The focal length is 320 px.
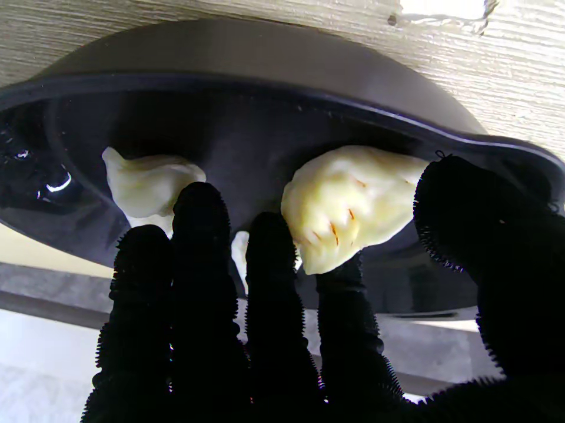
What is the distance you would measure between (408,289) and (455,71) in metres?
0.13

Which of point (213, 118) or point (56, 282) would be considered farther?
point (56, 282)

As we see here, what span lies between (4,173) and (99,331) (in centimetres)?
39.0

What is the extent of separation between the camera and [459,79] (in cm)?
8.1

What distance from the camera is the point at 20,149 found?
0.391ft

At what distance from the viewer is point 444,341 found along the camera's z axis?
0.45 metres

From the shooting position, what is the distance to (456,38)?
0.235ft

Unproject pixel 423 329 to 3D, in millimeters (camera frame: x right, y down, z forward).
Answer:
(205, 172, 457)

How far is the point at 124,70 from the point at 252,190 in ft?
0.33

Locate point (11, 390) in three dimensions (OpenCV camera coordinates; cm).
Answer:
(-33.2, 22.0, 40.1)

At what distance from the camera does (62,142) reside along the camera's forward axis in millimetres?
131

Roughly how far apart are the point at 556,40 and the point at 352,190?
0.202 feet

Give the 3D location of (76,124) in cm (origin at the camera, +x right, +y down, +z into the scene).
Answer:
(-7.5, -3.2, 12.1)

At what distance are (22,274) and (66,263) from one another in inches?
4.48

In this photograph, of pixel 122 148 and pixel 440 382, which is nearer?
pixel 122 148

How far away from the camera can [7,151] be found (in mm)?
114

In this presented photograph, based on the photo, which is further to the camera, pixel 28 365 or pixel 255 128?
pixel 28 365

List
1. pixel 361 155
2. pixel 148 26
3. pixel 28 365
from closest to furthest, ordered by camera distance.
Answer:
pixel 148 26 < pixel 361 155 < pixel 28 365

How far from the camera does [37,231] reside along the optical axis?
0.15m

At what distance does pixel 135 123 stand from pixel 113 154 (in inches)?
0.81

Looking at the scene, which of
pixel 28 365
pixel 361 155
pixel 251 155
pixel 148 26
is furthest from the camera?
pixel 28 365

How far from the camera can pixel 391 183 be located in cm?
10.3

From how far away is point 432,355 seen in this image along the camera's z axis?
44.0 cm
